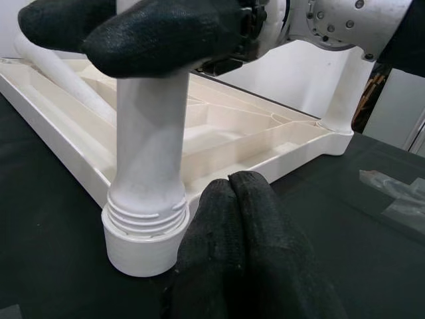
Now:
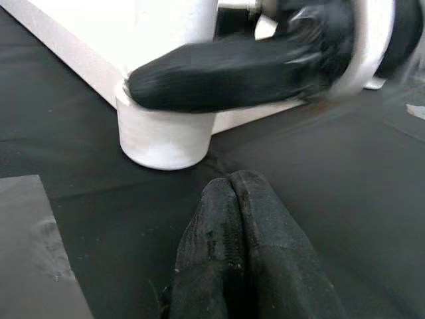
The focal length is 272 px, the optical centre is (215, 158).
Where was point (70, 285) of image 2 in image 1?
out of view
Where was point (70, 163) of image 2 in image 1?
[44, 277]
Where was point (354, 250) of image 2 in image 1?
out of view
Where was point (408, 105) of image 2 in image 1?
[360, 170]
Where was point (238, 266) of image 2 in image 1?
on the gripper
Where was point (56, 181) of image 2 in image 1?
[29, 300]
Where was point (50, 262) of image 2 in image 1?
out of view
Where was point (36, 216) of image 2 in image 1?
out of view
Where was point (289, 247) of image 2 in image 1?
on the gripper
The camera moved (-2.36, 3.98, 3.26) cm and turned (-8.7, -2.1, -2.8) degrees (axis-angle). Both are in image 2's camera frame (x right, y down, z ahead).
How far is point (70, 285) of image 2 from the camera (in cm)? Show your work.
In image 1: out of view, so can't triangulate
Estimated depth: about 9.9 cm
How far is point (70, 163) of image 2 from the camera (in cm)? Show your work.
In image 1: (44, 277)
Lens distortion: small
Without the rotation = (44, 277) rotated by (8.7, 2.1, 2.8) degrees = (61, 221)
Disparity in y = 221 - 163 = 58 px
Pixels from centre = 221 - 158 = 63 px
Depth = (focal length * move down - pixels from centre * move ahead) / disparity = (272 * 3.98 - 63 * 3.26) / 58 = (1082.56 - 205.38) / 58 = 877.18 / 58 = 15.1 cm
